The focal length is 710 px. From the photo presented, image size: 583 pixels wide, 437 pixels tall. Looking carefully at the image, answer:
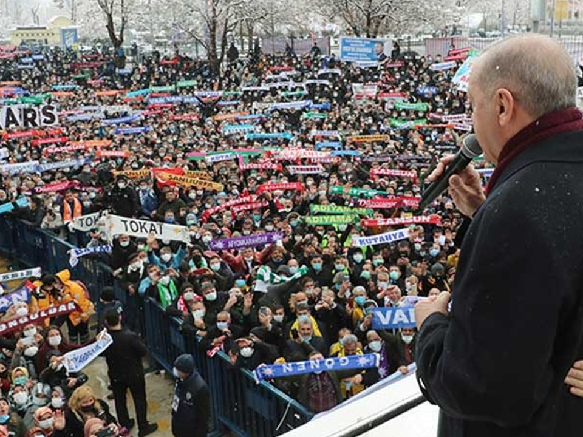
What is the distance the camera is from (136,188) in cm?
1513

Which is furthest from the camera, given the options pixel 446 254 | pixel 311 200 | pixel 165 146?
pixel 165 146

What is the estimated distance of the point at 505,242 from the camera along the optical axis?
1343mm

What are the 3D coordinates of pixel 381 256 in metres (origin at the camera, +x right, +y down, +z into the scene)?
(1.36, 0.58, 10.67)

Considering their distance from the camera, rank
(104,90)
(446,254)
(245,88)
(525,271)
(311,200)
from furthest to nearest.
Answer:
(104,90), (245,88), (311,200), (446,254), (525,271)

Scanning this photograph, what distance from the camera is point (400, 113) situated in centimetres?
2315

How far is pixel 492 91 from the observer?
150 cm

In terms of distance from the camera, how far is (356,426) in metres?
2.48

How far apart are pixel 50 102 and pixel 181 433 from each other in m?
22.7

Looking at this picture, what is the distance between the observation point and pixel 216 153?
55.1 feet

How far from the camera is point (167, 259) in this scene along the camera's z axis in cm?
1069

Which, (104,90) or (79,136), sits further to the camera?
(104,90)

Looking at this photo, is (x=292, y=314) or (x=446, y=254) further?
(x=446, y=254)

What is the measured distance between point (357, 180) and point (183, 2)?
101ft

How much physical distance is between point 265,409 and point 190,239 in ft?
15.4

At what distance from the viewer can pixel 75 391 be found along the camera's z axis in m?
6.54

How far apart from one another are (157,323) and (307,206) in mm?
5164

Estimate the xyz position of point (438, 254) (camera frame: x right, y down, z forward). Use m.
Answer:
(2.31, 0.57, 10.98)

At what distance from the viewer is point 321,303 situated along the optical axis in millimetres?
8391

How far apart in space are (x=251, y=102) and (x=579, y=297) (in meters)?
26.9

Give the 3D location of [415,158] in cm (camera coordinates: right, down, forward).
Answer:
(287, -140, 1625)

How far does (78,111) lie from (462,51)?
1665 centimetres

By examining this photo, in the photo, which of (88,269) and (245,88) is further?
(245,88)
